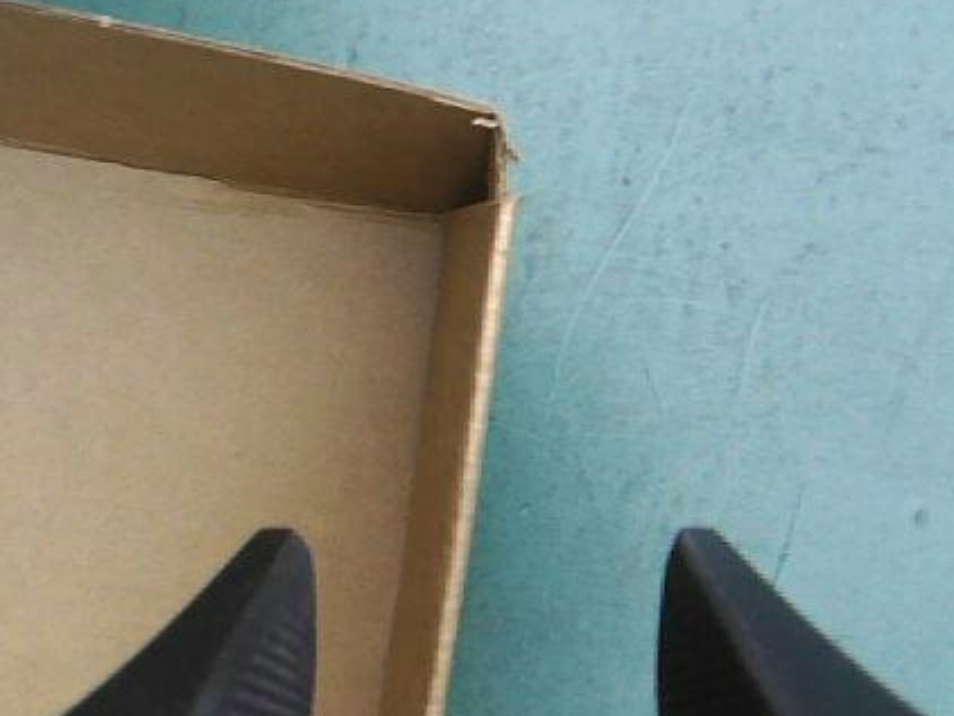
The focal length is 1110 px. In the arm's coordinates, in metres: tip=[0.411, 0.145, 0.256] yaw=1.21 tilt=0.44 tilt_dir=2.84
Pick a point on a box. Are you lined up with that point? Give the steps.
Box: pixel (116, 299)
Where the gripper would land: (485, 486)
Gap right in the picture ≈ -0.098 m
Gap up in the picture ≈ 0.047 m
Picture right, in the arm's axes = (cos(yaw), sin(yaw)) = (cos(1.21), sin(1.21)) = (0.353, 0.936)
Picture up, in the arm's axes = (-sin(yaw), cos(yaw)) = (-0.936, 0.353)
Move = gap right × picture right + gap up × picture up = -0.098 × (0.353, 0.936) + 0.047 × (-0.936, 0.353) = (-0.079, -0.075) m
Target = tip + move = (0.411, 0.145) + (-0.079, -0.075) = (0.332, 0.070) m
Distance to move = √((-0.079)² + (-0.075)²) = 0.109 m
Lined up (within 0.02 m)? 0.109 ≥ 0.02, so no
